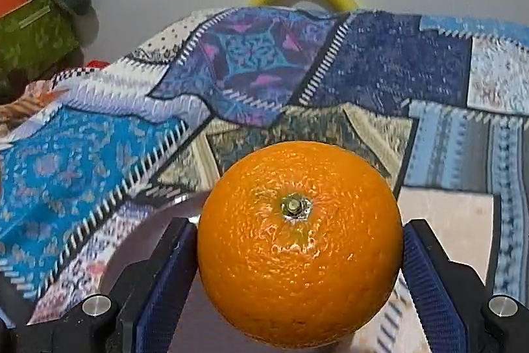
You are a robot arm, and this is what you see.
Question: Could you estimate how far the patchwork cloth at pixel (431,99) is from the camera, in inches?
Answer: 18.2in

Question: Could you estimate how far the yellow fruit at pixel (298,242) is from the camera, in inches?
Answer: 3.7in

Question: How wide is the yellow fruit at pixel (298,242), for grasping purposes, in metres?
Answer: 0.055m

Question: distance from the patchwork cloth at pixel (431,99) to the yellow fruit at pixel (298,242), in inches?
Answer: 16.0in

